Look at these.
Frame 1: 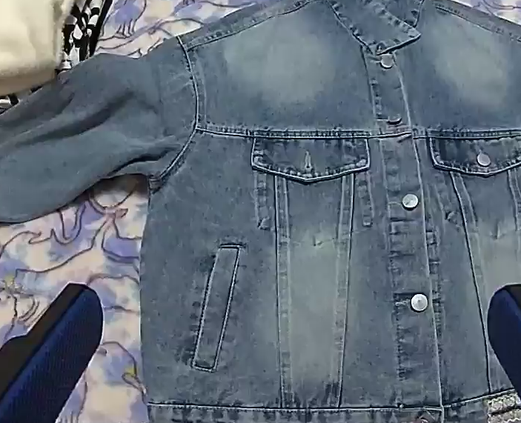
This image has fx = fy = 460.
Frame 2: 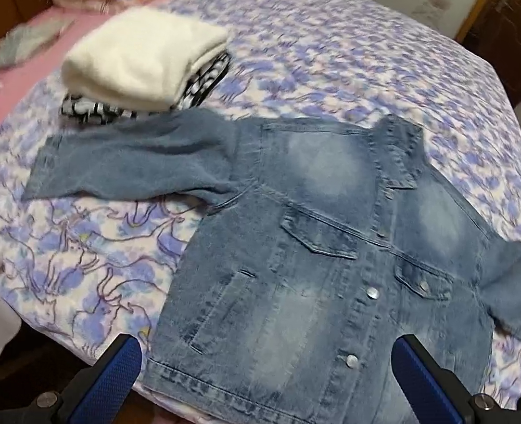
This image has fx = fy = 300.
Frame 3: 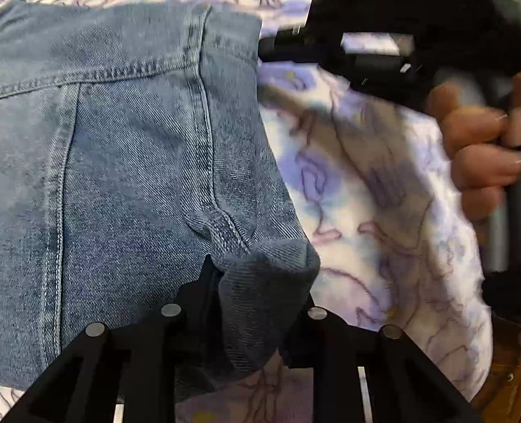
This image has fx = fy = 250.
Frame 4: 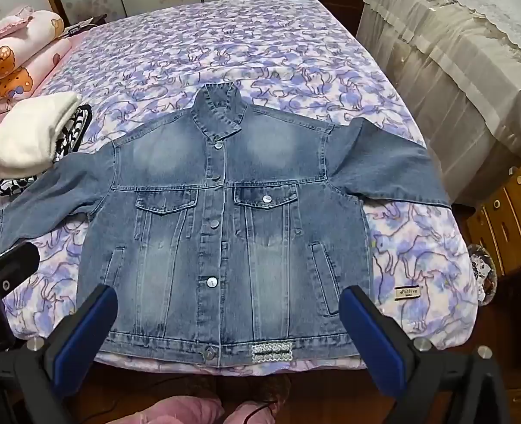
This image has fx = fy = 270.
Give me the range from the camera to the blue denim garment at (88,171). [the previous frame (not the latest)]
10.8 cm
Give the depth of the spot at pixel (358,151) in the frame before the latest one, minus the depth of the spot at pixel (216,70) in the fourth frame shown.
-57.0 cm
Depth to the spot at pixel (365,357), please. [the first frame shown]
41.1 cm
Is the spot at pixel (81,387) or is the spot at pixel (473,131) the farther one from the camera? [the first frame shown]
the spot at pixel (473,131)
